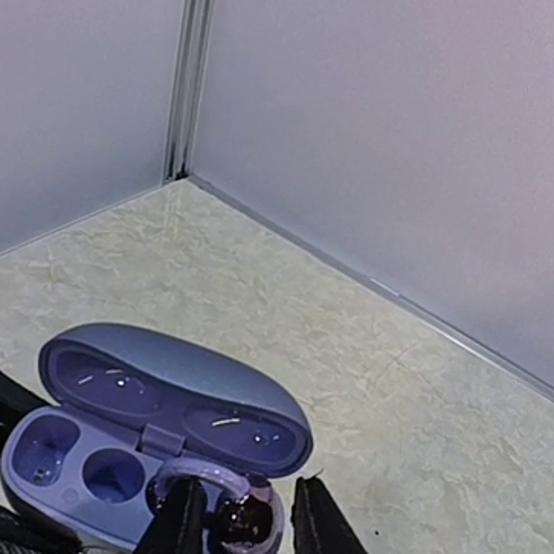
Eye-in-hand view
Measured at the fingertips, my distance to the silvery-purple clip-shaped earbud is 0.6 cm.
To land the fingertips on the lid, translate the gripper 1.1 cm to the left, 1.1 cm up and 1.8 cm forward.
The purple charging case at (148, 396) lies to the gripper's left.
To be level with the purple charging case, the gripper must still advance 2.1 cm.
